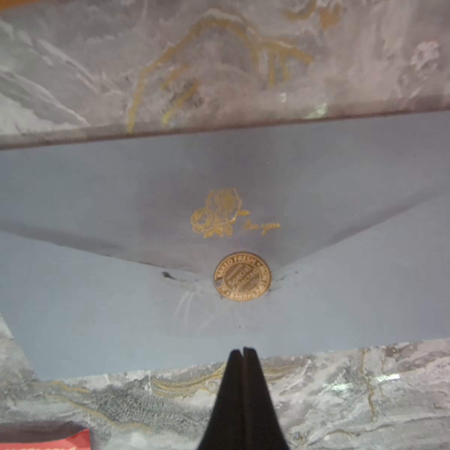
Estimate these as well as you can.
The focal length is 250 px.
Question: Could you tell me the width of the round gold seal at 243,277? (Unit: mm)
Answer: 25 mm

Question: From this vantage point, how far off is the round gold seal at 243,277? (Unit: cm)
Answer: 11.3 cm

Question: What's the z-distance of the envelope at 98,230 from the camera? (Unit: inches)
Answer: 4.0 in

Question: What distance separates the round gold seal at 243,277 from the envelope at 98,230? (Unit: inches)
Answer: 2.5 in

